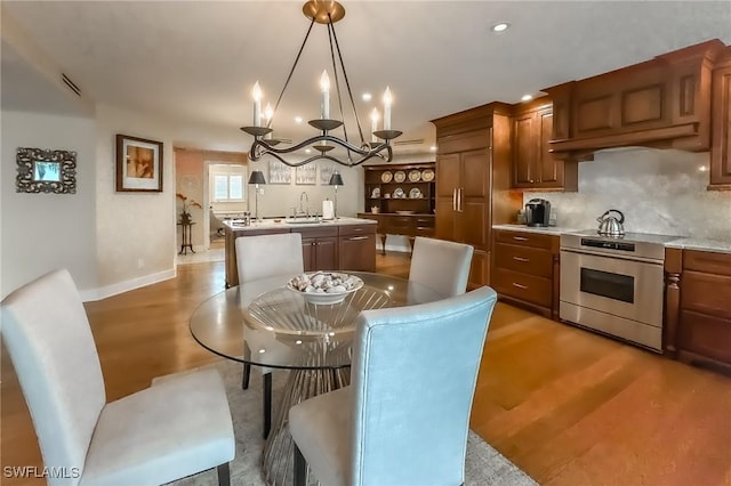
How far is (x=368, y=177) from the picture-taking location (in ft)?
30.2

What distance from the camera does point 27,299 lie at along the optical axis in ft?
3.56

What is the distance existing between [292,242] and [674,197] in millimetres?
3466

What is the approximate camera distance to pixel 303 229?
486 cm

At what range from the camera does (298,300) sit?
2076 millimetres

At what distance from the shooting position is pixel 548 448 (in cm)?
187

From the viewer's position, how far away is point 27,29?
2408mm

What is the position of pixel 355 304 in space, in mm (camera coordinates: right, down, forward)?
(-54, 342, 2041)

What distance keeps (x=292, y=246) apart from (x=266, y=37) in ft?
4.98

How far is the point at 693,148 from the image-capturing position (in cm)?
296

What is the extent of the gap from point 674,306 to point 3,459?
4414 mm

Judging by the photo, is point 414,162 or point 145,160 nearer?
point 145,160

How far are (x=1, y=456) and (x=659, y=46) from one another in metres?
4.77

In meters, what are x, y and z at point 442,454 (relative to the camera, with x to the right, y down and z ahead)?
(0.24, 0.66, 1.14)

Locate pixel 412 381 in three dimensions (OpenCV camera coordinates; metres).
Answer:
(0.13, 0.38, 0.98)

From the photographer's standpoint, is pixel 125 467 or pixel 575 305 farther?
pixel 575 305

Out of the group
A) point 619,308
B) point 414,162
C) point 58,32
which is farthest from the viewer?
point 414,162

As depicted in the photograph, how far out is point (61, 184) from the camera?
13.4ft

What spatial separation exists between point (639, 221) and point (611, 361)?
1550 millimetres

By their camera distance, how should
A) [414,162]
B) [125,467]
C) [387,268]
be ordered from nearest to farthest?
[125,467] < [387,268] < [414,162]

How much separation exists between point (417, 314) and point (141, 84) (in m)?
3.99

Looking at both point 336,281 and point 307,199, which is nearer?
point 336,281

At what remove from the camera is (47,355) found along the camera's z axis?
107 centimetres
